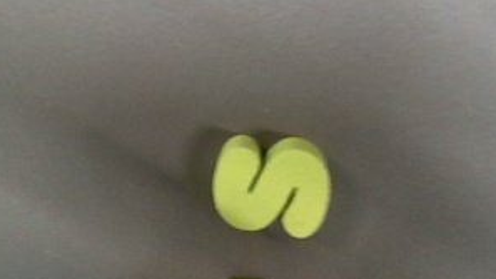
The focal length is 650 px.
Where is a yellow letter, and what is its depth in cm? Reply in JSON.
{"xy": [258, 191], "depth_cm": 13.6}
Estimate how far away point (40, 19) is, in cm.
13.4
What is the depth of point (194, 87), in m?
0.14
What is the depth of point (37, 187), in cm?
14.4
